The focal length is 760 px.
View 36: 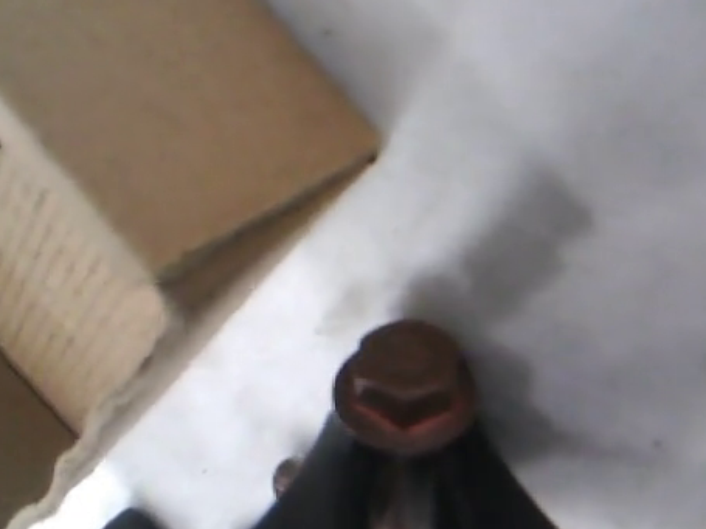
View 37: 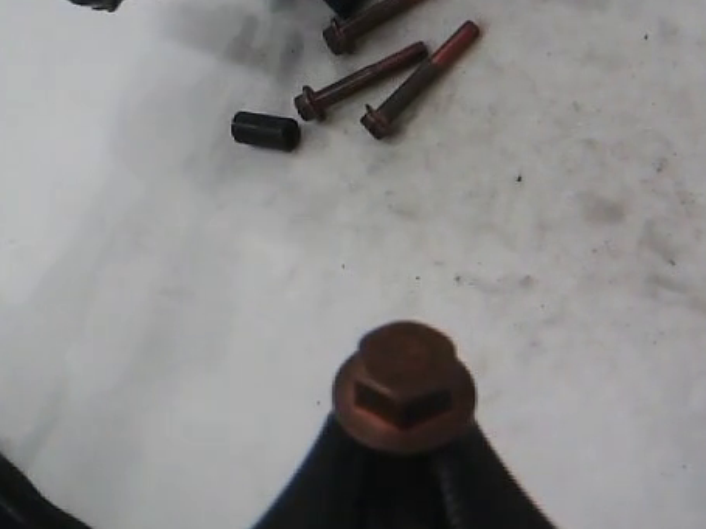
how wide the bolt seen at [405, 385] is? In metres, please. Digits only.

0.019

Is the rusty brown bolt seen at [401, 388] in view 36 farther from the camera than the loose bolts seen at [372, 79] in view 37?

no

